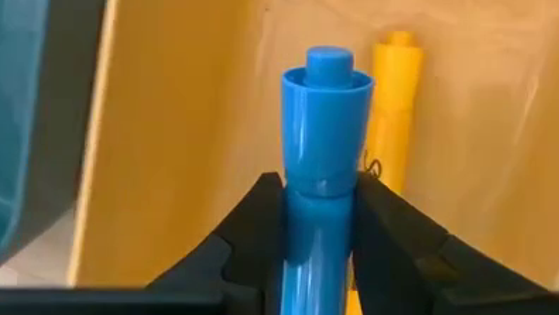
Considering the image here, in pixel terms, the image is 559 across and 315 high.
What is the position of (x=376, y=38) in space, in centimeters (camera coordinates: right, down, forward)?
(3.8, -4.7, 17.8)

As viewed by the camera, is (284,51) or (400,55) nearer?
(400,55)

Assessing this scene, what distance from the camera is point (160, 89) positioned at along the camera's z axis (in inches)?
5.89

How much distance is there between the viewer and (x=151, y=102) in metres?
0.148

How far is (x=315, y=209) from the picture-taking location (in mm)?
93

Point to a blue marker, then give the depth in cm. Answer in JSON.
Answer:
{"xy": [318, 178], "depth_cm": 9.0}

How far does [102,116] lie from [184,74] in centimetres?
4.0

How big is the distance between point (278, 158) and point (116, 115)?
0.267ft

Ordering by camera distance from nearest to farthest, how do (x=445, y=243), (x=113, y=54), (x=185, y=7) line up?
(x=445, y=243)
(x=113, y=54)
(x=185, y=7)

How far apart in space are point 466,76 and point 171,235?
131 millimetres

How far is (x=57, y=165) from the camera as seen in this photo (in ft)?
0.652

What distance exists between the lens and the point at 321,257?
0.096 meters

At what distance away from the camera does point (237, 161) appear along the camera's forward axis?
0.667 ft

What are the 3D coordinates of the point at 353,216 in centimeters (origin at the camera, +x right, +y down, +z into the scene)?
(1.5, 1.2, 9.7)

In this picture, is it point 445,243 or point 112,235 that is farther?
point 112,235

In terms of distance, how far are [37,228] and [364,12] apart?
0.166m

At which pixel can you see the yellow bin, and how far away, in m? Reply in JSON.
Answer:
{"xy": [195, 57], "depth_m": 0.163}

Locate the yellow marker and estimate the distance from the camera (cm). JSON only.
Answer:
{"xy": [395, 115], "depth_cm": 16.8}

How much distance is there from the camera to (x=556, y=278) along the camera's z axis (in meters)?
0.139

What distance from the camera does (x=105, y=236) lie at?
148mm
